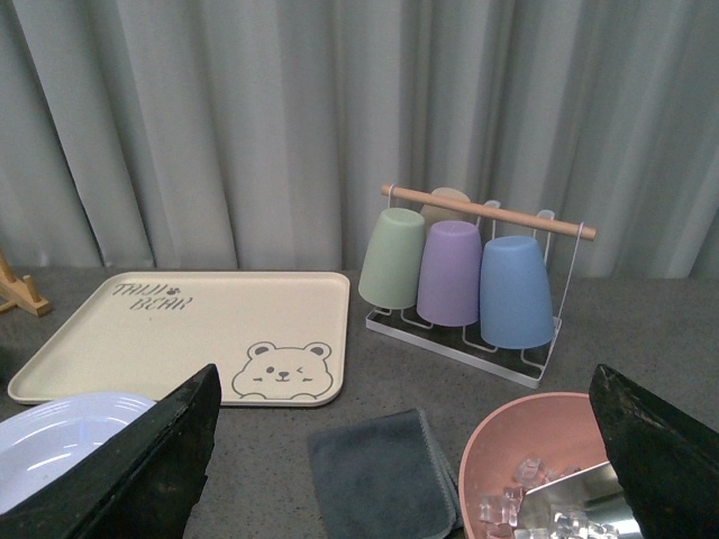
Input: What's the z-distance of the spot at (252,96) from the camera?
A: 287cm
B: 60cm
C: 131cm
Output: B: 60cm
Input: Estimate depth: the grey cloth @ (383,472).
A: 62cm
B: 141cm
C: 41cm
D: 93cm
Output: C: 41cm
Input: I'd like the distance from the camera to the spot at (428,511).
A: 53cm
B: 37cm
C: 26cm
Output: B: 37cm
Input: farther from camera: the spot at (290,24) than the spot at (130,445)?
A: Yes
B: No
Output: A: Yes
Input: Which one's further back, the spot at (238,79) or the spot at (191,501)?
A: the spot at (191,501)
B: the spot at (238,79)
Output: B: the spot at (238,79)
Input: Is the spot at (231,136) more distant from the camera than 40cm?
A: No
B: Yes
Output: B: Yes
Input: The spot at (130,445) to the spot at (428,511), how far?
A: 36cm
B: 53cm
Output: A: 36cm
